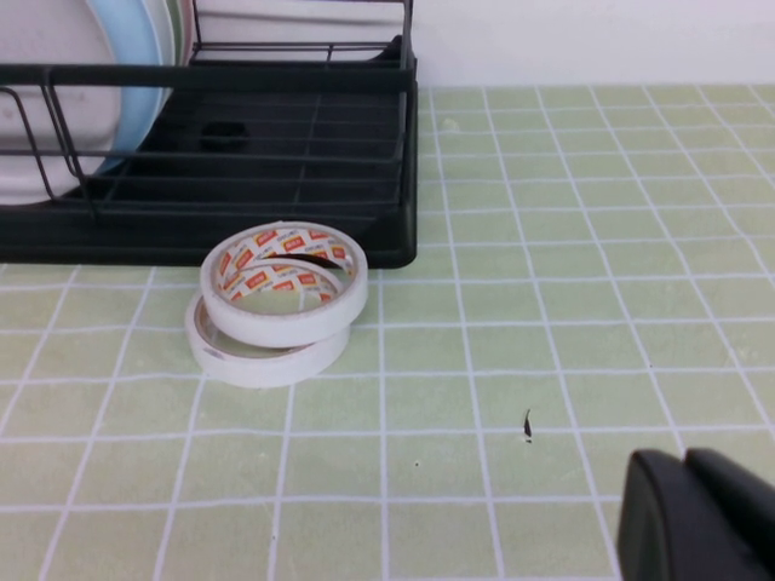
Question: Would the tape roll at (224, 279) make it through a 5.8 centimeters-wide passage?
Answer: no

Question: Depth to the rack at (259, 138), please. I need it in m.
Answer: 0.562 meters

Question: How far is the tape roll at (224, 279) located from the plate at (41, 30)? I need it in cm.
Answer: 21.4 centimeters

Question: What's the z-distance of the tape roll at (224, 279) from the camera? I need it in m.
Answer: 0.427 meters

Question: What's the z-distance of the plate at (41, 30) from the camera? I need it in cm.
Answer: 47.9 centimeters

